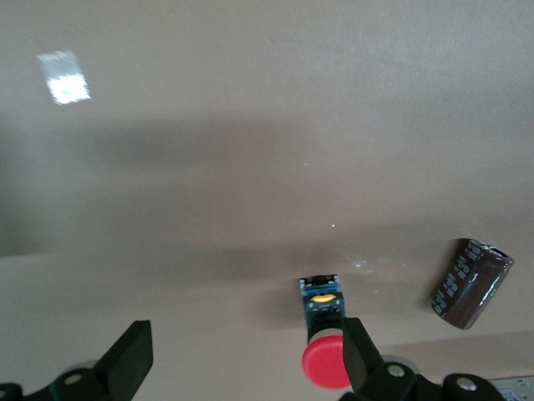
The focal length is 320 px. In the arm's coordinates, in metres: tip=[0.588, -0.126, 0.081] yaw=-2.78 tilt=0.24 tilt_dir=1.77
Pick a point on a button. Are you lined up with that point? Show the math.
Button: at (325, 363)
Where the gripper would land: (260, 248)
Gap right in the picture ~ 0.041 m
Gap up in the picture ~ -0.040 m
Picture right, in the arm's axes = (cos(yaw), sin(yaw)) = (cos(-2.78), sin(-2.78)) = (-0.935, -0.354)
Picture up, in the arm's axes = (-sin(yaw), cos(yaw)) = (0.354, -0.935)
Move = gap right * picture right + gap up * picture up = 0.041 * (-0.935, -0.354) + (-0.040) * (0.354, -0.935) = (-0.052, 0.023) m
New position = tip + move = (0.588, -0.126) + (-0.052, 0.023) = (0.536, -0.103) m
Distance to move = sqrt((-0.052)**2 + 0.023**2) = 0.057 m
Lined up (within 0.02 m)? 0.057 >= 0.02, so no
